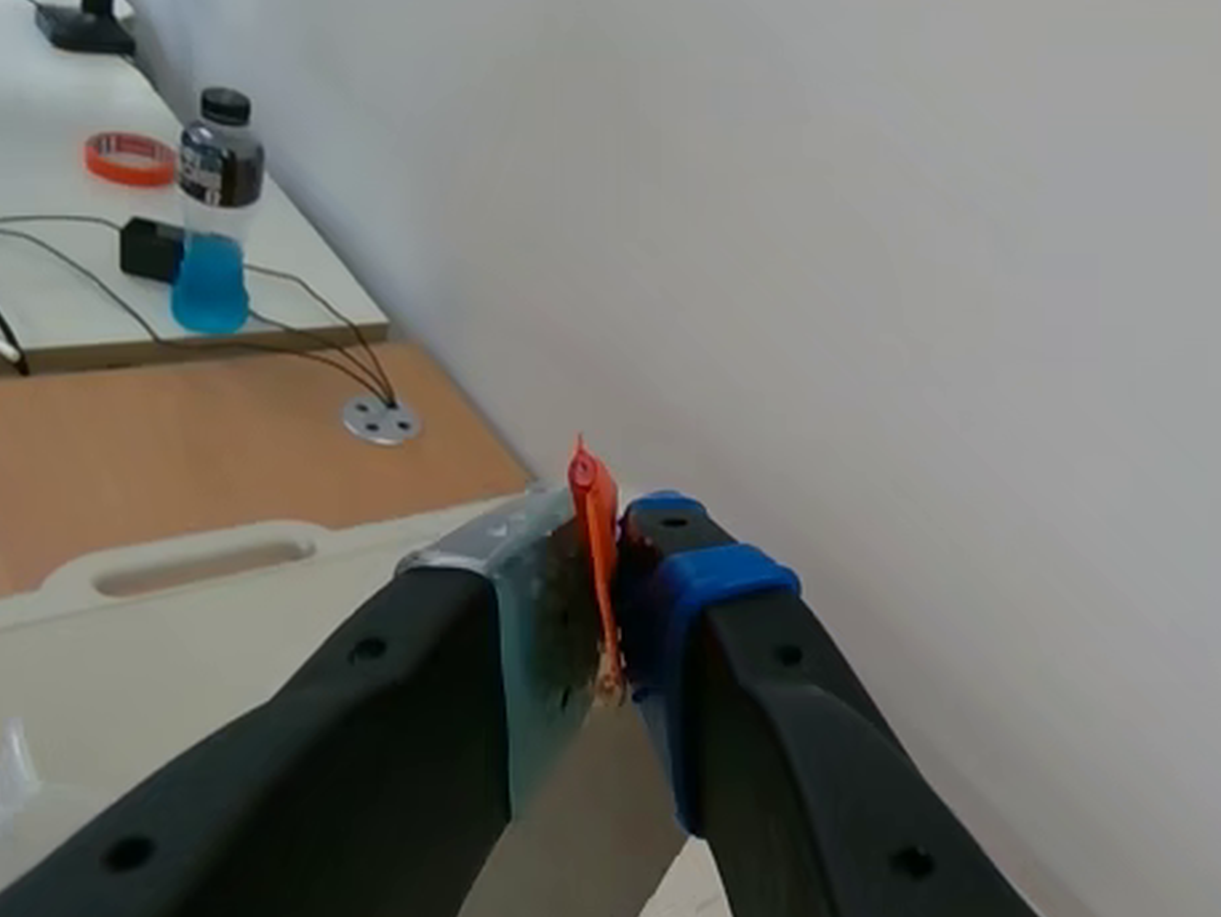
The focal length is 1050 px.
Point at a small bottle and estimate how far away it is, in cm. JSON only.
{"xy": [219, 246], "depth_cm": 94.9}
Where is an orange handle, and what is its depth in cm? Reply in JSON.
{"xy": [598, 547], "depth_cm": 12.4}
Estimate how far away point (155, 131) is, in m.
1.215
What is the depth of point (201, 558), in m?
0.510
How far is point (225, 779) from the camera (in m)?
0.070
